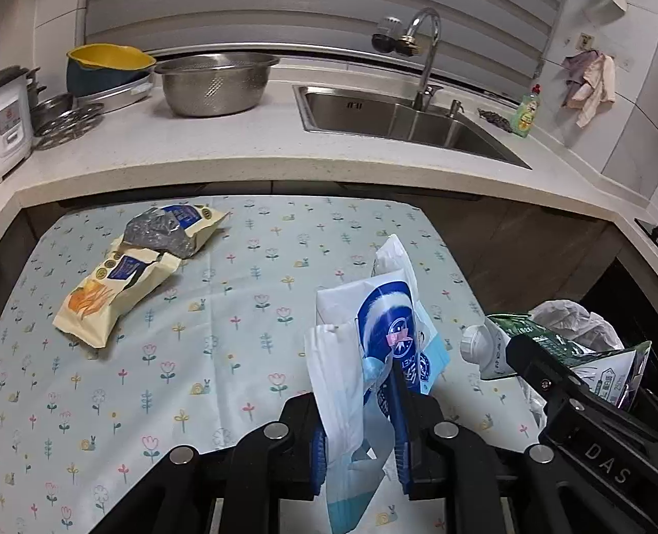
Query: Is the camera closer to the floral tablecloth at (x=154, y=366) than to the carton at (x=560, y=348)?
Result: nope
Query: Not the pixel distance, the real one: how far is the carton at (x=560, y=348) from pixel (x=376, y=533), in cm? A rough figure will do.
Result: ~19cm
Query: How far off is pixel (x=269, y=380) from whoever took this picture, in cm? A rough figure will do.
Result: ~27cm
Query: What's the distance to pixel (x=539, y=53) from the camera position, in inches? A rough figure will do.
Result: ~33in
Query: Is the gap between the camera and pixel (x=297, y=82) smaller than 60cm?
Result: nope
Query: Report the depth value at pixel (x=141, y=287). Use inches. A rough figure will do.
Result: ~11in
